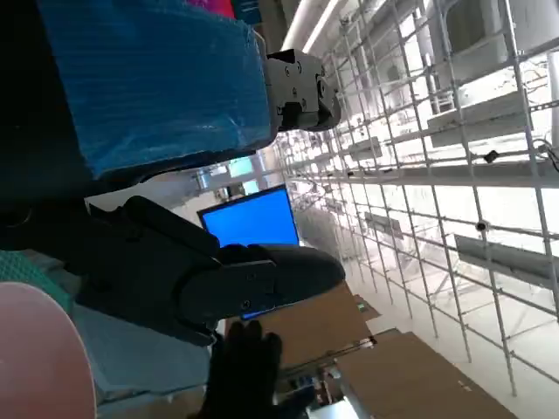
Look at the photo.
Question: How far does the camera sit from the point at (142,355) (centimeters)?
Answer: approx. 102.7 centimeters

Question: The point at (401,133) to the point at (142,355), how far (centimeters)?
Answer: approx. 350.7 centimeters

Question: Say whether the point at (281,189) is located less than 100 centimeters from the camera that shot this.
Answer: no

